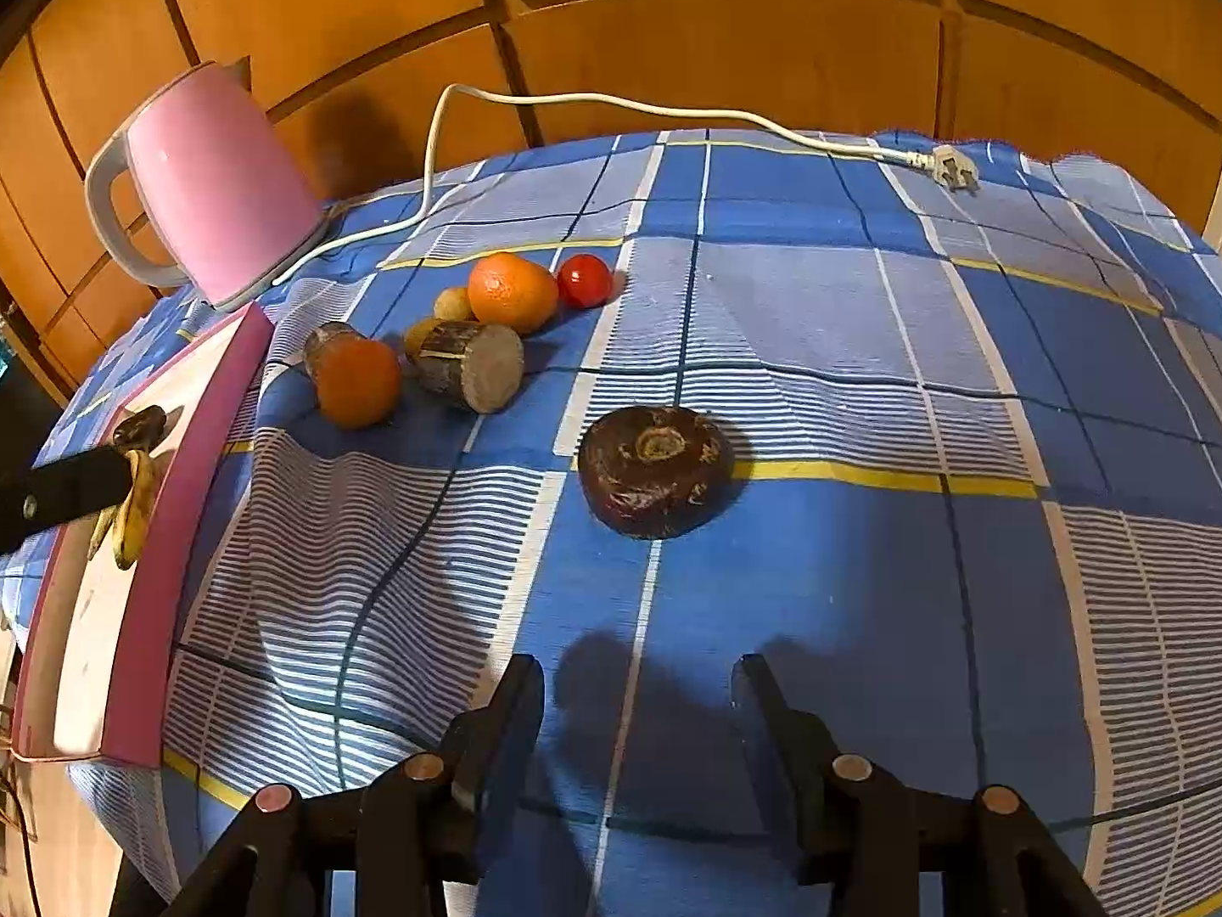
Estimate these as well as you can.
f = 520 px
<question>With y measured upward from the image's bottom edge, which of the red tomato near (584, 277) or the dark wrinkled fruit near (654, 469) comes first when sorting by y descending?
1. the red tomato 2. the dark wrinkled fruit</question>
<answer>1</answer>
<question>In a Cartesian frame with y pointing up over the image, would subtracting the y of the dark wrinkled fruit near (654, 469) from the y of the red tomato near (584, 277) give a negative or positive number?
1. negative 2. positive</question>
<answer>2</answer>
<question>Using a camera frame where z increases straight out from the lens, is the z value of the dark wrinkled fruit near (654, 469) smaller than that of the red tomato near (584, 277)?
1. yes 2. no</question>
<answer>1</answer>
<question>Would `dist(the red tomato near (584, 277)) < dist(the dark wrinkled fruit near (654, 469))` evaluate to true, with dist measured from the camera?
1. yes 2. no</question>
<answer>2</answer>
